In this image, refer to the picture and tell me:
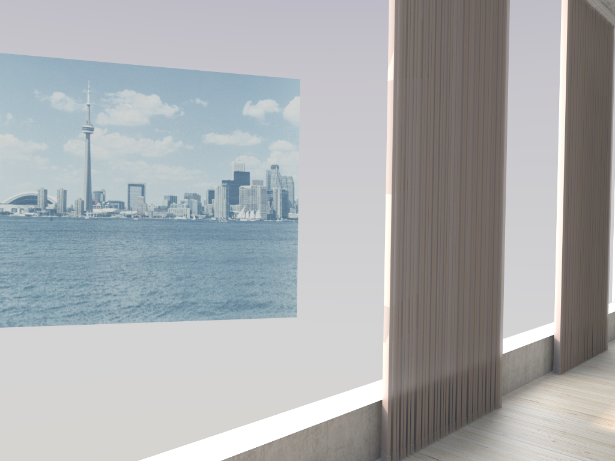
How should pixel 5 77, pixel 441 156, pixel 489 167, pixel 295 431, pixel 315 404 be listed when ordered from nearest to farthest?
pixel 295 431, pixel 315 404, pixel 441 156, pixel 489 167, pixel 5 77

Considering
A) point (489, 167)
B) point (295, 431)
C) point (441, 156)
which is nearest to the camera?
point (295, 431)

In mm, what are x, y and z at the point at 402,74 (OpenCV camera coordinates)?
(408, -673, 2299)

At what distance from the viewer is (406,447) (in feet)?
7.88

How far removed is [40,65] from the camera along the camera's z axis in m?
28.9

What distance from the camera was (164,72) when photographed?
101 ft

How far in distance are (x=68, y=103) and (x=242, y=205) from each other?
11.1m

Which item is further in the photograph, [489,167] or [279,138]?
[279,138]

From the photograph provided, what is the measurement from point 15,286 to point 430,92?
31228mm

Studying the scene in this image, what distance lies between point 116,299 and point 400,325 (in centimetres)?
3024

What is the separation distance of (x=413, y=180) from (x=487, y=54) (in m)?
1.00

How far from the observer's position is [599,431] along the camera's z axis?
2.72 m

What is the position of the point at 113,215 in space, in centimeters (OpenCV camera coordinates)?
(-1096, -86, 3005)

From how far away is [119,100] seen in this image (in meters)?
30.0

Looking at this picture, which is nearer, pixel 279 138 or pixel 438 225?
pixel 438 225

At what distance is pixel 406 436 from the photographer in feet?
7.91

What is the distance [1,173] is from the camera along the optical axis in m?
28.5

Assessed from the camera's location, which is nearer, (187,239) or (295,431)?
(295,431)

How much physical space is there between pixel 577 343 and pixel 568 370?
0.25m

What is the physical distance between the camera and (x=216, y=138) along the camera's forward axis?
31.5 meters

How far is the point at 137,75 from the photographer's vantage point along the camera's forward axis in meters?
30.2

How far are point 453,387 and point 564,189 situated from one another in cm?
183

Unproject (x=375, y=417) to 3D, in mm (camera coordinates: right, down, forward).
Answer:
(301, 827, 2355)
